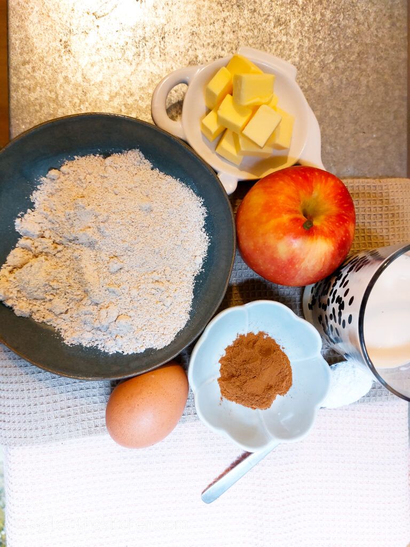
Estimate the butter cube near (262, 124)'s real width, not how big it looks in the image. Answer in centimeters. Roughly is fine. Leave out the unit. 2
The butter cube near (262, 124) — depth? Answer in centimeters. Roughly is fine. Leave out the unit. 26
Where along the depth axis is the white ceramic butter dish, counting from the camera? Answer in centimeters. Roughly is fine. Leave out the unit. 28
